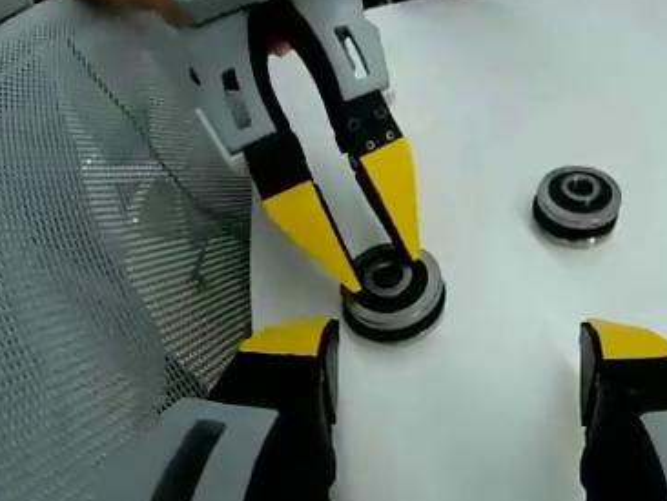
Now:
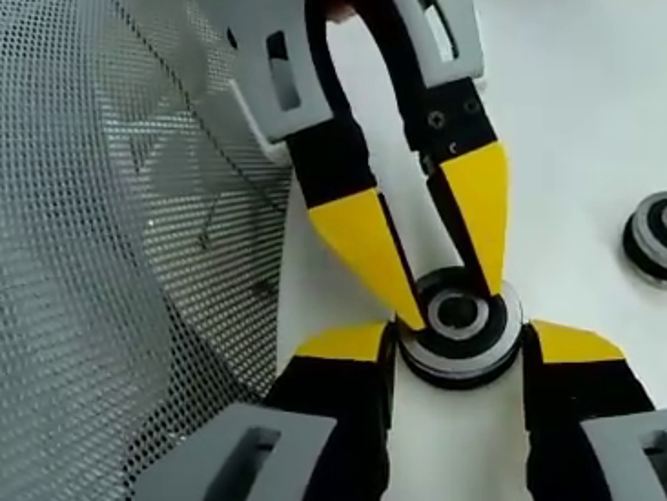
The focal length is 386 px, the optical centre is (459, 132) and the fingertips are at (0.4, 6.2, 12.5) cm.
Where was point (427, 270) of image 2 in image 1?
[364, 248]
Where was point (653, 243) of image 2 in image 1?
[555, 208]
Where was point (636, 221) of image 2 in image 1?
[540, 193]
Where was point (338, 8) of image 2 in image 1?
[277, 44]
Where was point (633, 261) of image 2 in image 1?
[542, 226]
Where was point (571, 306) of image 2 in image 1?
[490, 268]
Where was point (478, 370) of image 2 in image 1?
[408, 321]
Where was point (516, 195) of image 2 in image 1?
[423, 179]
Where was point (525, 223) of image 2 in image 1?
[446, 206]
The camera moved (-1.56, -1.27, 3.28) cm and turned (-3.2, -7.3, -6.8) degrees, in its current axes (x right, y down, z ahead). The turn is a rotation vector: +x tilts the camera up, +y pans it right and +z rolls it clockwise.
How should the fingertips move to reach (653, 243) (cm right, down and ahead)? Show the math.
Same point in image 1: (555, 208)
Lens distortion: too large to triangulate
Estimated depth: about 13.2 cm
Right of the camera: about 7.5 cm
Down from the camera: about 4.3 cm
Offset = (right, down, depth) - fingertips = (7.5, 4.3, 13.2) - (0.4, 6.2, 12.5) = (7.1, -1.9, 0.7) cm
Is that point where the fingertips would close? no
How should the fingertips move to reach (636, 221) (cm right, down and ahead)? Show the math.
Same point in image 1: (540, 193)
Lens distortion: too large to triangulate
Estimated depth: about 14.2 cm
Right of the camera: about 7.2 cm
Down from the camera: about 3.6 cm
Offset = (right, down, depth) - fingertips = (7.2, 3.6, 14.2) - (0.4, 6.2, 12.5) = (6.8, -2.6, 1.7) cm
Is that point where the fingertips would close? no
